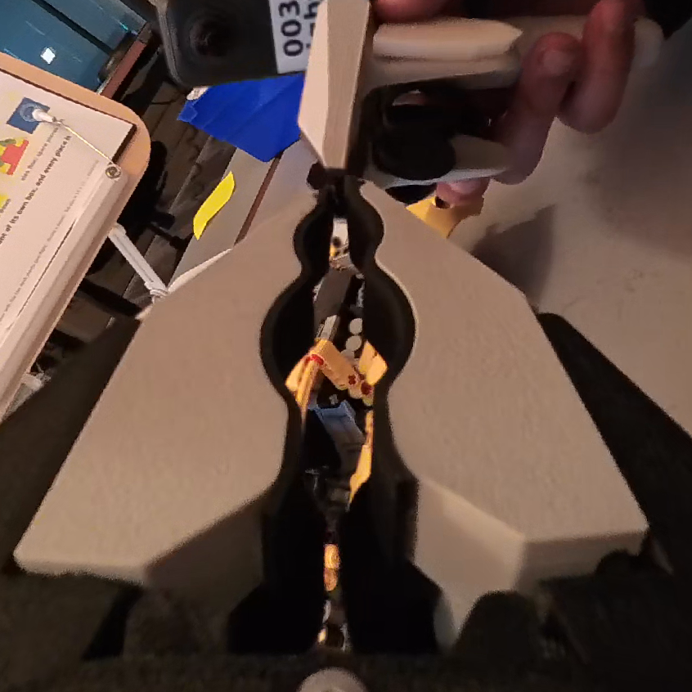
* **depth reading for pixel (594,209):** 27.5 cm.
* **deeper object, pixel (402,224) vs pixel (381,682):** Pixel (402,224).
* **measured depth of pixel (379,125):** 20.3 cm.
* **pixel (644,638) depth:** 6.2 cm.
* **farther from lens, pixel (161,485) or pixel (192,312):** Pixel (192,312).
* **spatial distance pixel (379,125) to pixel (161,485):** 15.8 cm.
